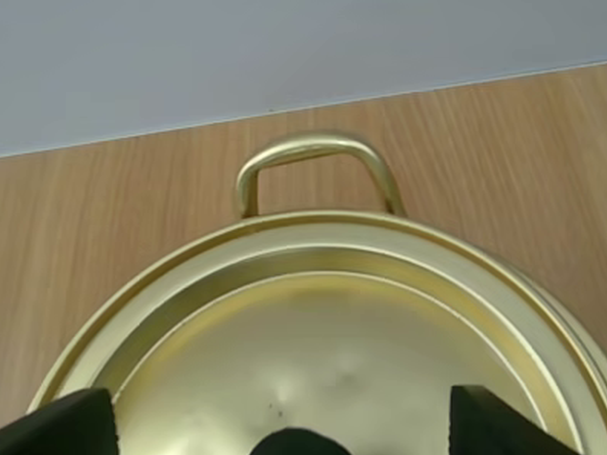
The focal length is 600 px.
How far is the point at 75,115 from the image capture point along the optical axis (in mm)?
320

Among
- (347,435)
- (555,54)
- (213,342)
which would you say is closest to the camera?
(347,435)

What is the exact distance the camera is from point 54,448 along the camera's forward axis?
0.10 m

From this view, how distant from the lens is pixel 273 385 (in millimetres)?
170

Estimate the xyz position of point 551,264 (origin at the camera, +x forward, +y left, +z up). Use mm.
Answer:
(244, -104, -16)

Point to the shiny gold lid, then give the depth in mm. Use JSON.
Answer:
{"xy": [367, 339], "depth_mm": 173}

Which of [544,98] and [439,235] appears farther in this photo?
[544,98]

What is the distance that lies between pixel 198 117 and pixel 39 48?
0.08 meters

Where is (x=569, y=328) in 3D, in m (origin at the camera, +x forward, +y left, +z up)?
(0.163, -0.076, -0.029)

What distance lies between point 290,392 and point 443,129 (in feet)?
0.56

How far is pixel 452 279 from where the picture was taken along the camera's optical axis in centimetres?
17.4

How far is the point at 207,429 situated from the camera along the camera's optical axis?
0.17 meters

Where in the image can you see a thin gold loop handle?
(313, 167)

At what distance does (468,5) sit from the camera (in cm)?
26.0

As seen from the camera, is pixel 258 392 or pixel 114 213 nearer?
pixel 258 392

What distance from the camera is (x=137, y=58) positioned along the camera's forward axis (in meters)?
0.28

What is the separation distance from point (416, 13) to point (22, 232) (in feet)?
0.74

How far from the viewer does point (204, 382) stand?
176 mm

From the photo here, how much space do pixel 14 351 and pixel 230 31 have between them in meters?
0.18
